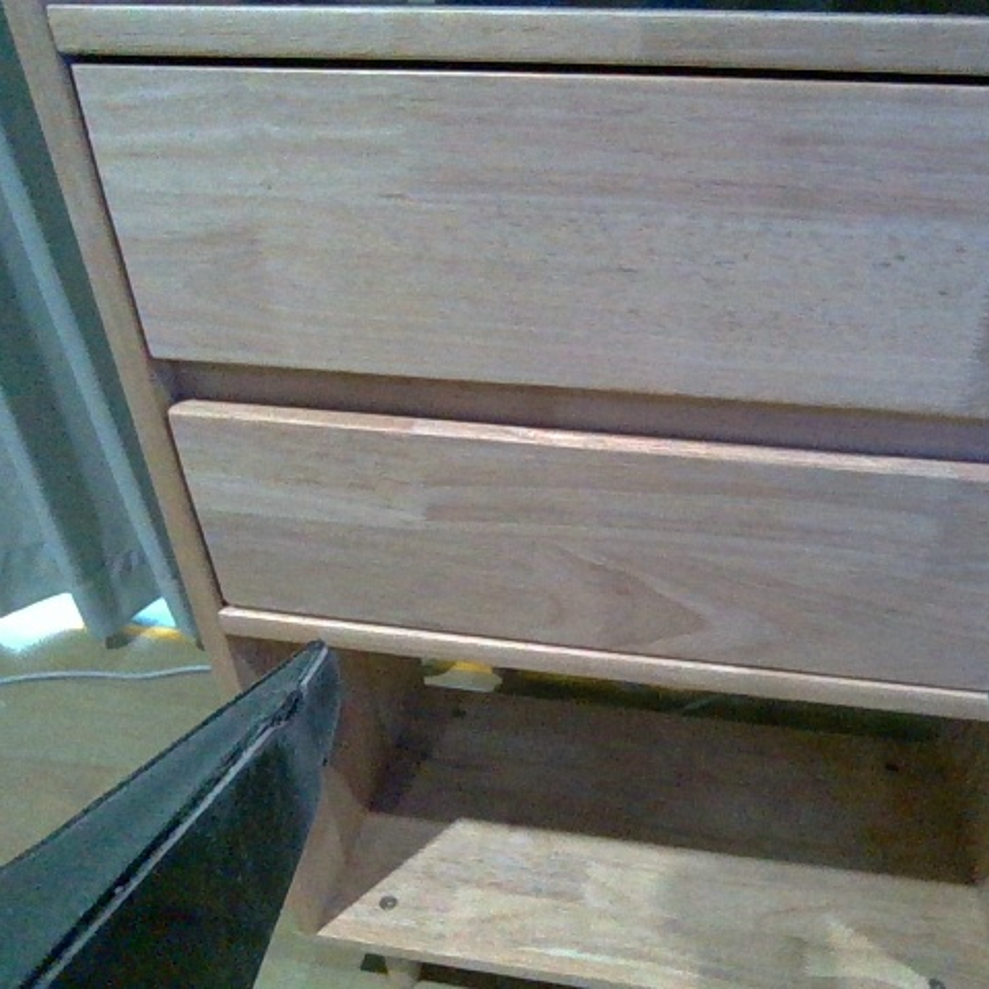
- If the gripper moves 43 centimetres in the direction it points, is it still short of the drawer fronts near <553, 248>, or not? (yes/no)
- no
